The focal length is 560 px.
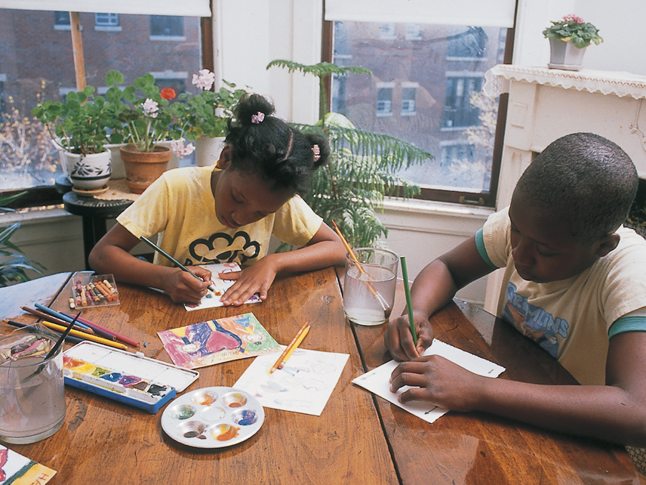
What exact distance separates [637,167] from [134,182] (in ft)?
6.20

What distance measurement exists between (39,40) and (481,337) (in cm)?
219

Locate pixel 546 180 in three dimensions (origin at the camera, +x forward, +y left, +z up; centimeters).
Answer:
(103, -41, 11)

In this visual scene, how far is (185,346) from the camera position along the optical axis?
1089 millimetres

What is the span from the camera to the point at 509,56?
8.90 ft

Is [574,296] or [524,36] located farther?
[524,36]

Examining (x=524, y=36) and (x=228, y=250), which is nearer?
(x=228, y=250)

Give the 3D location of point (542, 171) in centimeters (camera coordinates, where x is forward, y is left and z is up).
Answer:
(105, -41, 13)

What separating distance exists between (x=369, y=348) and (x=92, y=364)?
0.52 m

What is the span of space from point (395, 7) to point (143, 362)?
2.25 metres

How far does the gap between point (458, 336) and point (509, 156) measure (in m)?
1.65

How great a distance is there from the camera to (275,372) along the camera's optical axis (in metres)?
1.02

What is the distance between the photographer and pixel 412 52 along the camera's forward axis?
2.80 metres

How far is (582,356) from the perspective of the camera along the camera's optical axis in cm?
122

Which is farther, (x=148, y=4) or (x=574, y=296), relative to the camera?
(x=148, y=4)

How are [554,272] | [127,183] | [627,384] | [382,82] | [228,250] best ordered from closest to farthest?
[627,384] → [554,272] → [228,250] → [127,183] → [382,82]

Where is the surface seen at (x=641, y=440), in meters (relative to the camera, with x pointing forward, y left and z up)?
(0.90, -0.51, -0.32)

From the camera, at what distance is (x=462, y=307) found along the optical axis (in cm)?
137

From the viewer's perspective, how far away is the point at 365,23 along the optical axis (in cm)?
279

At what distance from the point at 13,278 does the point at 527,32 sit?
2.48 m

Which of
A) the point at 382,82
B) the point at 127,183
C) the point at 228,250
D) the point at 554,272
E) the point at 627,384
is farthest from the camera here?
the point at 382,82

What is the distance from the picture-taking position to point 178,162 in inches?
101

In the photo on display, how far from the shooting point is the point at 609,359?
3.29ft
